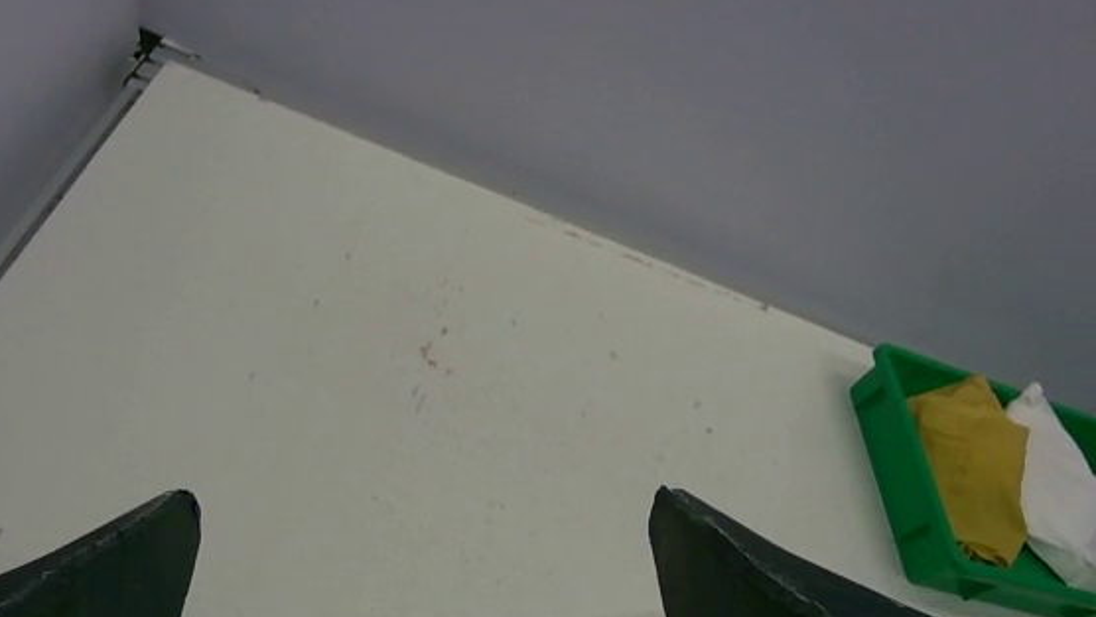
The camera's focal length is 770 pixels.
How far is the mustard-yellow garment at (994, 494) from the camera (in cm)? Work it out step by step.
Real size ≈ 17.2 cm
Edges: (957, 386), (1016, 557)
Apparent size = √((1016 − 957)² + (557 − 386)²) = 181 px
Distance from the camera = focal length × real size / apparent size = 770 × 17.2 / 181 = 73.2 cm
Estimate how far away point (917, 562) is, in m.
0.665
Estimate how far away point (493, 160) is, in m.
0.788
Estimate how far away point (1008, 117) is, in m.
0.686
